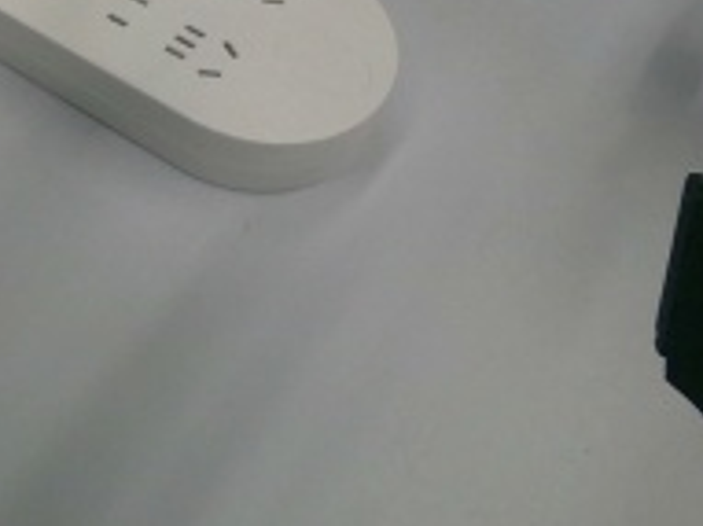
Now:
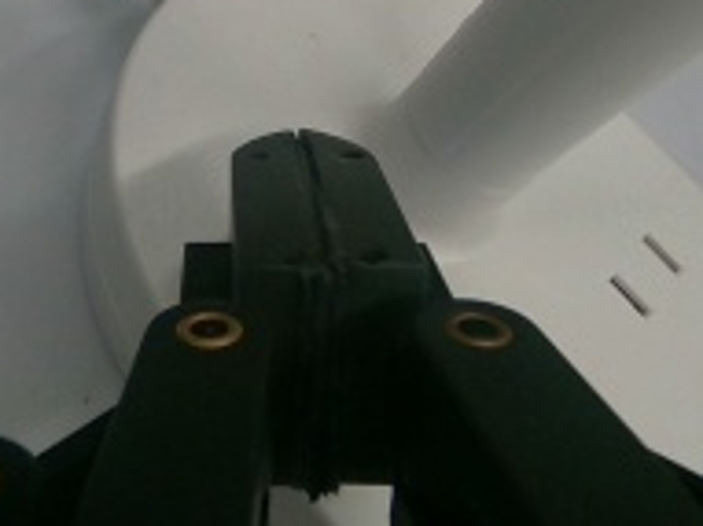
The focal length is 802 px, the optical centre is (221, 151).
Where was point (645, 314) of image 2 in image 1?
out of view
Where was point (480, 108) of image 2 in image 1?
out of view
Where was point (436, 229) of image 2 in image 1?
out of view
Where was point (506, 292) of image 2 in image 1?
out of view
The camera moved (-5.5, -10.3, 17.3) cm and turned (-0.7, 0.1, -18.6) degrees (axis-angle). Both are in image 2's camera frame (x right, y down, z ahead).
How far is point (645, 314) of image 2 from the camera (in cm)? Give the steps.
Match in image 1: out of view, so can't triangulate
Estimated depth ≈ 12.9 cm
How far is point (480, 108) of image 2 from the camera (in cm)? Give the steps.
Match in image 1: out of view, so can't triangulate
Estimated depth ≈ 10.5 cm
